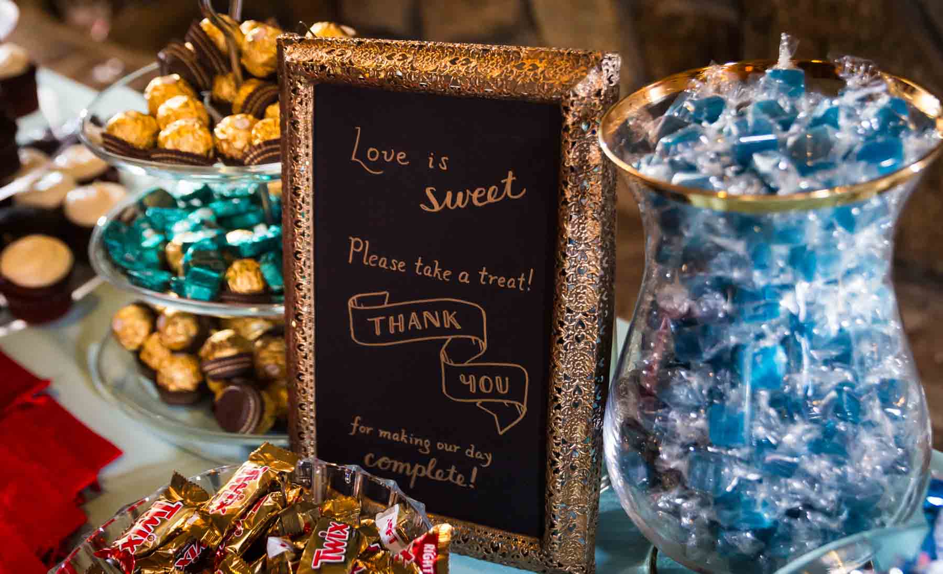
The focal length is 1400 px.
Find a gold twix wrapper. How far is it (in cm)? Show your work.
Location: (156, 523)
Edge pixels: (115, 561), (196, 485)
Apparent size = √((196 - 115)² + (561 - 485)²) = 111 px
Physical size ≈ 5.5 cm
Distance = focal length × physical size / apparent size = 1400 × 5.5 / 111 = 69.4 cm
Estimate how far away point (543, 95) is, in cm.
66.6
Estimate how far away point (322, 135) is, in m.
0.723
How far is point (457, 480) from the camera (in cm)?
74.1
